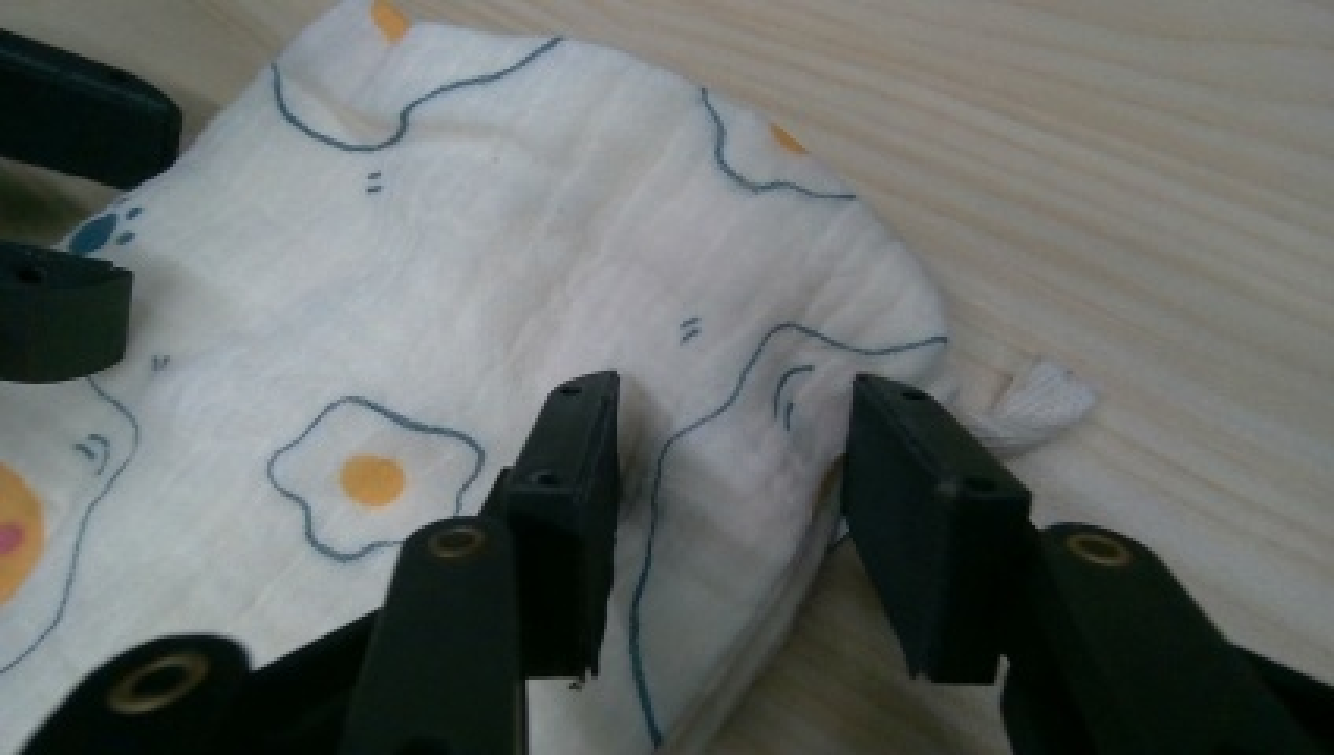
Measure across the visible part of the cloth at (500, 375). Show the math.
Physical size ≈ 13.0 cm
Edges: (99, 375), (936, 375)
Apparent size = 936 - 99 = 837 px
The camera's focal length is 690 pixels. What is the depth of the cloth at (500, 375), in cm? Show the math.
Depth = focal length × physical size / apparent size = 690 × 13.0 / 837 = 10.7 cm
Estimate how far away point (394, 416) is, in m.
0.097
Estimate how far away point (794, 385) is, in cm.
9.1
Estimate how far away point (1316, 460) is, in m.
0.105
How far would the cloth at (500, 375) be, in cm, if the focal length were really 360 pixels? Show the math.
Depth = focal length × physical size / apparent size = 360 × 13.0 / 837 = 5.6 cm
